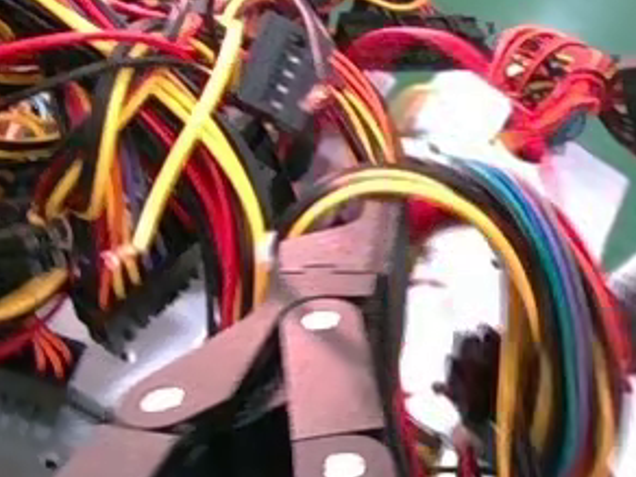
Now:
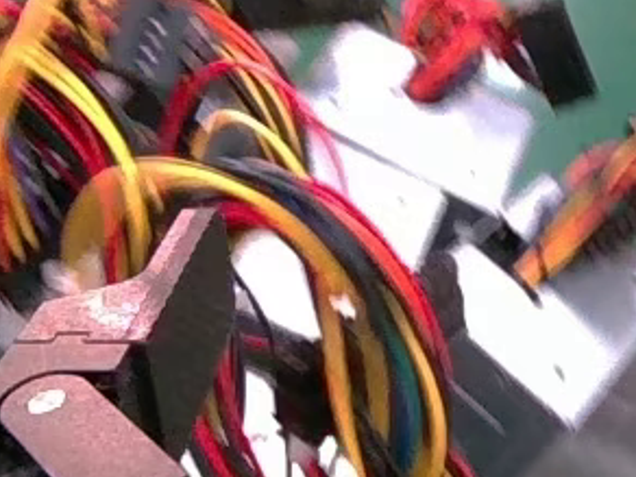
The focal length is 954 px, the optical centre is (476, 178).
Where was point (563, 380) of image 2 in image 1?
out of view
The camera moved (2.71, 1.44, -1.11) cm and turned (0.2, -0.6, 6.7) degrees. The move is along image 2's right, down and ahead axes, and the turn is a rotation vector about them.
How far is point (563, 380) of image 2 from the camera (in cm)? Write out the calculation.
Same point in image 1: out of view, so can't triangulate
Estimated depth ≈ 22.6 cm
